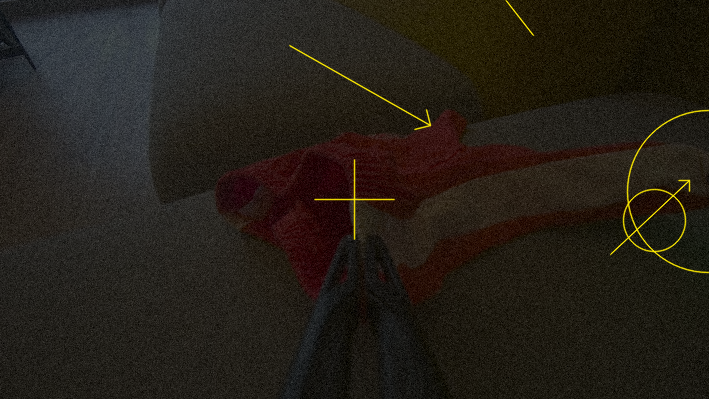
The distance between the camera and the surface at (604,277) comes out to 0.18 m.
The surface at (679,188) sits 0.18 m from the camera.
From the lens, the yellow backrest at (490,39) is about 0.56 m away.
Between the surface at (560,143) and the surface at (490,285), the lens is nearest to the surface at (490,285).
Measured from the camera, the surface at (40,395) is 0.14 m away.
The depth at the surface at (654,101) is 0.46 m.
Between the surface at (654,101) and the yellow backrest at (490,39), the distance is 0.29 m.
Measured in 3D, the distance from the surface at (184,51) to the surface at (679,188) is 0.74 m.
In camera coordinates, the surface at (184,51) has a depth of 0.60 m.
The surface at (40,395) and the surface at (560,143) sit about 0.45 m from each other.
